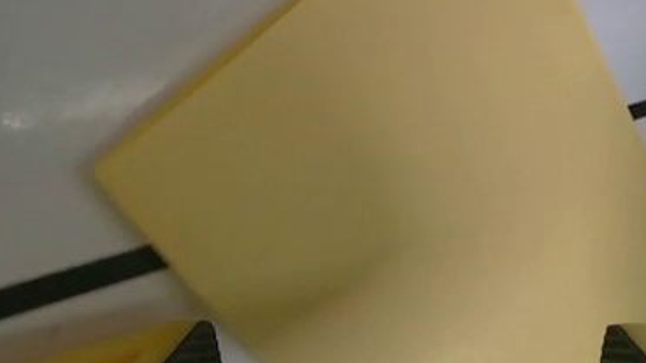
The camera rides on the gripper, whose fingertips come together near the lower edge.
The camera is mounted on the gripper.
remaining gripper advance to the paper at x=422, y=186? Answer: 0.034 m
